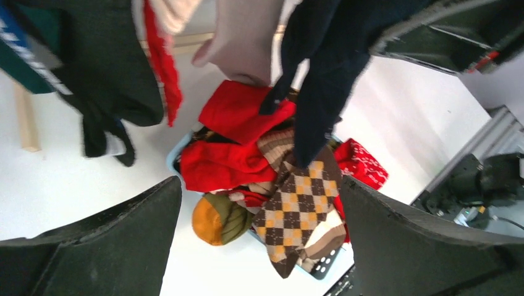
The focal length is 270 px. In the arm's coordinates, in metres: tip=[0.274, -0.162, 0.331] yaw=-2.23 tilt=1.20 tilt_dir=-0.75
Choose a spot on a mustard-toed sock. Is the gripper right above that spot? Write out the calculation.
Mustard-toed sock: at (216, 219)
Where the gripper would land: (223, 211)
Error right in the image ≈ -0.008 m
Error up in the image ≈ -0.011 m
Image right, in the arm's axes = (cos(yaw), sin(yaw)) = (cos(-2.23), sin(-2.23)) = (-0.612, -0.790)
Image up, in the arm's axes = (-sin(yaw), cos(yaw)) = (0.790, -0.612)
Move = error right × image right + error up × image up = -0.008 × (-0.612, -0.790) + (-0.011) × (0.790, -0.612) = (-0.004, 0.013) m
Target = tip + move = (0.274, -0.162) + (-0.004, 0.013) = (0.270, -0.149) m
Length of the move = √((-0.004)² + 0.013²) = 0.014 m
Lined up (within 0.02 m)? 0.014 < 0.02, so yes
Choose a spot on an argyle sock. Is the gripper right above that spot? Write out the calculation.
Argyle sock: at (303, 203)
Where the gripper would land: (223, 211)
Error right in the image ≈ 0.101 m
Error up in the image ≈ 0.008 m
Image right, in the arm's axes = (cos(yaw), sin(yaw)) = (cos(-2.23), sin(-2.23)) = (-0.612, -0.790)
Image up, in the arm's axes = (-sin(yaw), cos(yaw)) = (0.790, -0.612)
Move = error right × image right + error up × image up = 0.101 × (-0.612, -0.790) + 0.008 × (0.790, -0.612) = (-0.055, -0.085) m
Target = tip + move = (0.274, -0.162) + (-0.055, -0.085) = (0.219, -0.247) m
Length of the move = √((-0.055)² + (-0.085)²) = 0.101 m
Lined up (within 0.02 m)? 0.101 ≥ 0.02, so no
